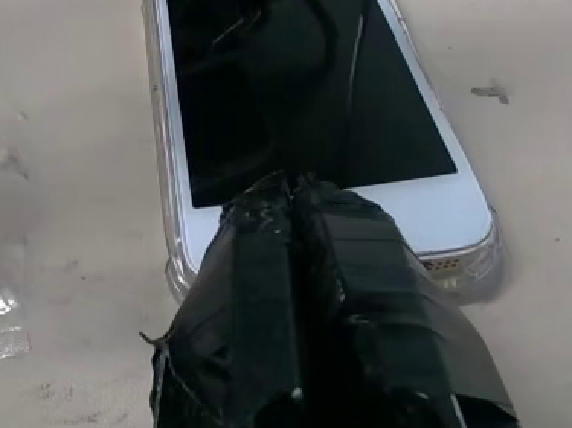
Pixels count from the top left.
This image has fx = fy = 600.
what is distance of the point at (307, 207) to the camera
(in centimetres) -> ~8.4 centimetres
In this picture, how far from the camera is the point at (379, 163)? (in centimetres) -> ~12.5 centimetres
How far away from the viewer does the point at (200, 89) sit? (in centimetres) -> ~13.3 centimetres
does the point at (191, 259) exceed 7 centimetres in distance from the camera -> yes
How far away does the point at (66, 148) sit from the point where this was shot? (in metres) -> ~0.127 metres
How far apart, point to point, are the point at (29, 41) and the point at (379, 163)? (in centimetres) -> ~9.0 centimetres
